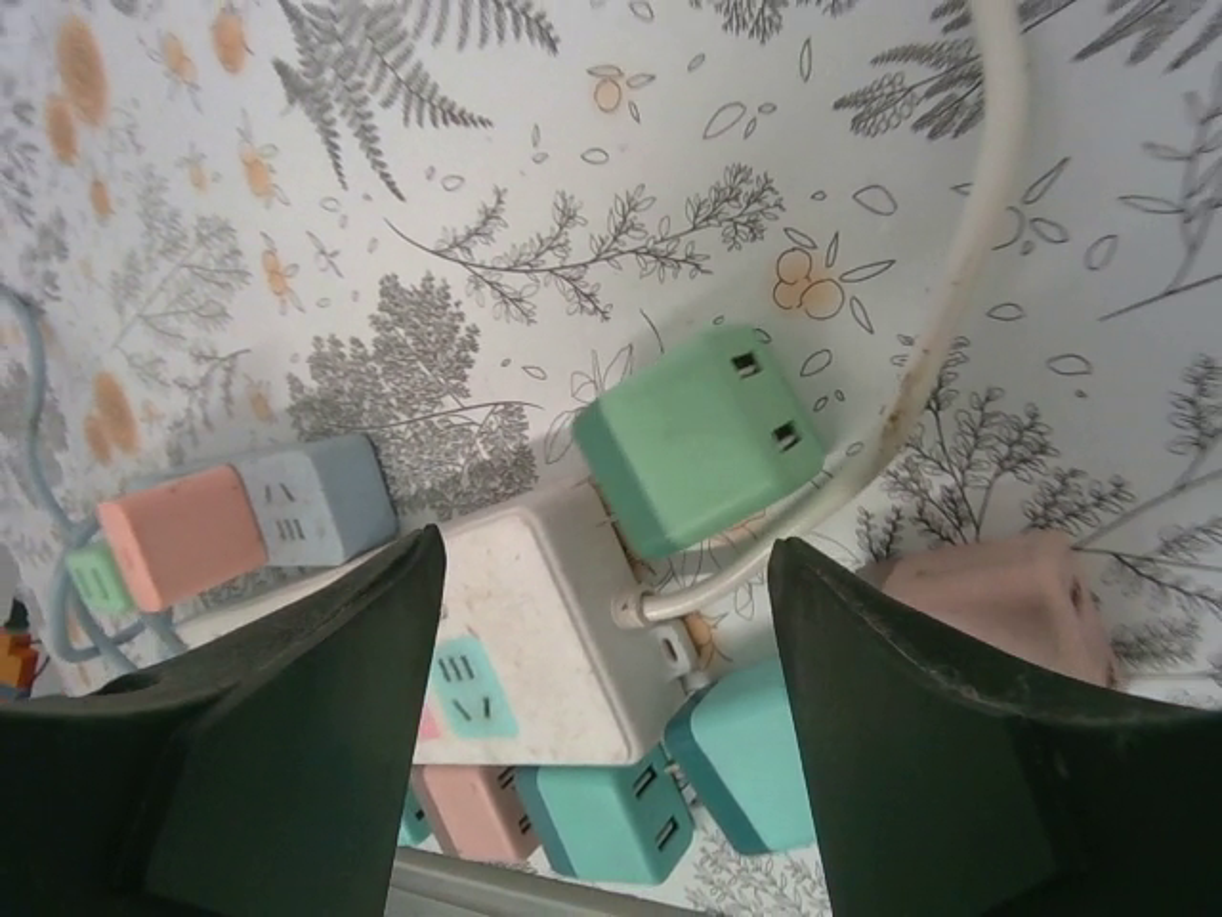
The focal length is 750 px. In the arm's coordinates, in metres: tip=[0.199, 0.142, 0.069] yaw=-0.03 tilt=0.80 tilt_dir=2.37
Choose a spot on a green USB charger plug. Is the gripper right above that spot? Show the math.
Green USB charger plug: at (697, 440)
Where the gripper would land: (675, 509)
Gap right in the picture ≈ 0.004 m
Gap up in the picture ≈ 0.016 m
Picture right, in the arm's axes = (cos(yaw), sin(yaw)) = (cos(-0.03), sin(-0.03)) = (1.000, -0.030)
Picture up, in the arm's axes = (-sin(yaw), cos(yaw)) = (0.030, 1.000)
Move = gap right × picture right + gap up × picture up = 0.004 × (1.000, -0.030) + 0.016 × (0.030, 1.000) = (0.004, 0.016) m
New position = tip + move = (0.199, 0.142) + (0.004, 0.016) = (0.203, 0.158) m
Length of the move = √(0.004² + 0.016²) = 0.016 m
Lined up (within 0.02 m)? 0.016 < 0.02, so yes
